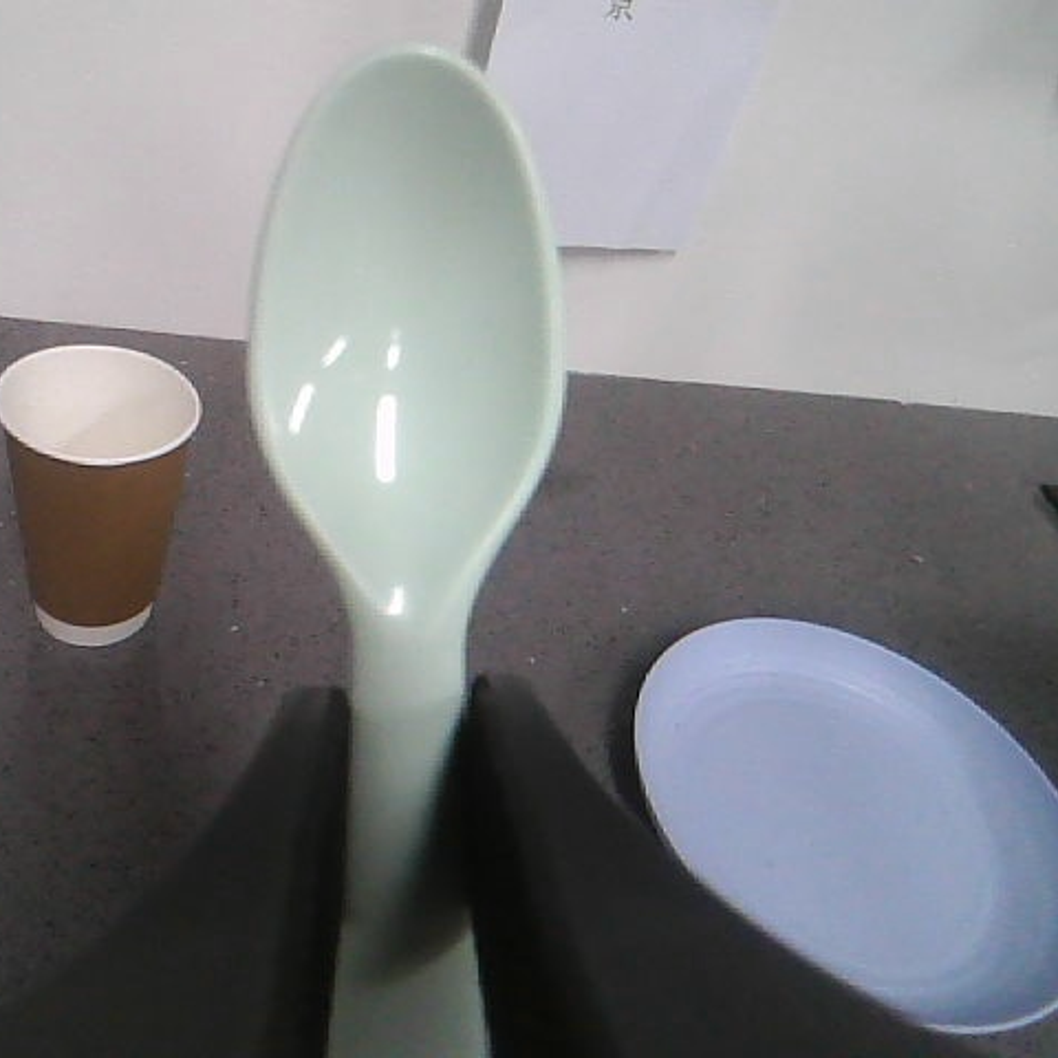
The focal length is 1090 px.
Tell me the width of the cup near column 100, row 419 in the real world. Report lengths in cm. Answer: 7.7
For this image, determine the depth of the cup near column 100, row 419. Report lengths in cm. Answer: 53.3
Distance between the cup near column 100, row 419 and the plate near column 849, row 803 please
Report lengths in cm. Answer: 41.9
How long is the cup near column 100, row 419 from one end to the other, in cm? Answer: 14.0
how far away is the plate near column 849, row 803 from the camera in this shot
Report lengths in cm. Answer: 55.2
